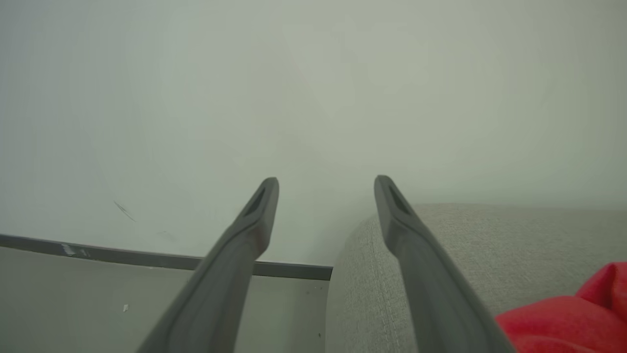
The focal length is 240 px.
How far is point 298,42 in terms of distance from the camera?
325mm

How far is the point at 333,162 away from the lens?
0.414m

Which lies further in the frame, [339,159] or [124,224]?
[124,224]

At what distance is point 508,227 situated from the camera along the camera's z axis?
24.1cm

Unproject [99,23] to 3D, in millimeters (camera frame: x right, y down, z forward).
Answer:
(-301, -216, 326)

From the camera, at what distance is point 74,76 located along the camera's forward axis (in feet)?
1.204

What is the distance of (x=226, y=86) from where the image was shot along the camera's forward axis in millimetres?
361

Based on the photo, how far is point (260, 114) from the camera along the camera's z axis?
38.1cm

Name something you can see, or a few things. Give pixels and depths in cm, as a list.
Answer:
- seat (490,245): 21.8 cm
- dark baseboard (147,257): 57.3 cm

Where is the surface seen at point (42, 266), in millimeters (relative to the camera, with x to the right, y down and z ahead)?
(-661, 222, 557)

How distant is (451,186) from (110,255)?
2.530 feet

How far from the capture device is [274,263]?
0.558 metres

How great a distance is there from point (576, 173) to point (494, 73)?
0.246 metres

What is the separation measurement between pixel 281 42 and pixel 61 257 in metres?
0.753

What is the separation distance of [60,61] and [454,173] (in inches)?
25.94

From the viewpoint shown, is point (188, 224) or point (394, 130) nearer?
point (394, 130)

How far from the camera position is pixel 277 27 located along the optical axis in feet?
1.043

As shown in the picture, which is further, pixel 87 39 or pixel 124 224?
pixel 124 224
